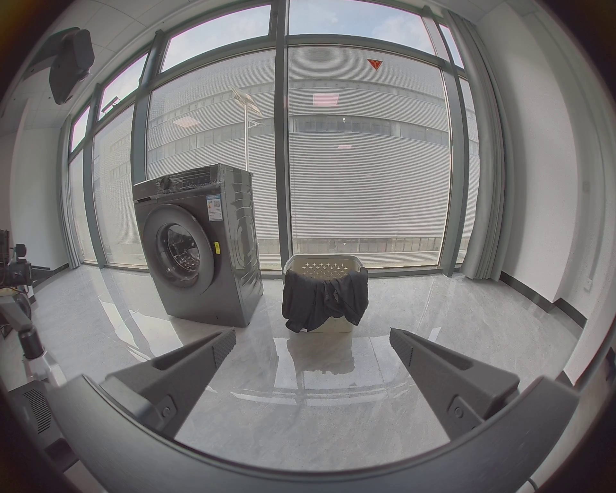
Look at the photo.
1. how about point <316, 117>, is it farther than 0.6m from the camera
Yes.
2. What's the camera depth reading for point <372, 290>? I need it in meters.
1.177m.
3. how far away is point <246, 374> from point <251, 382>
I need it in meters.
0.051m.
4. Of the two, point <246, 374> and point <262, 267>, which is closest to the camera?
Point <246, 374>.
